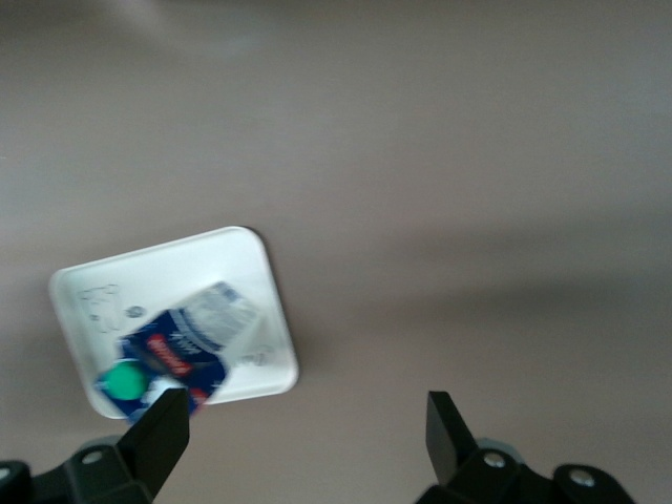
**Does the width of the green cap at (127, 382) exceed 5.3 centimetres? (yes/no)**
No.

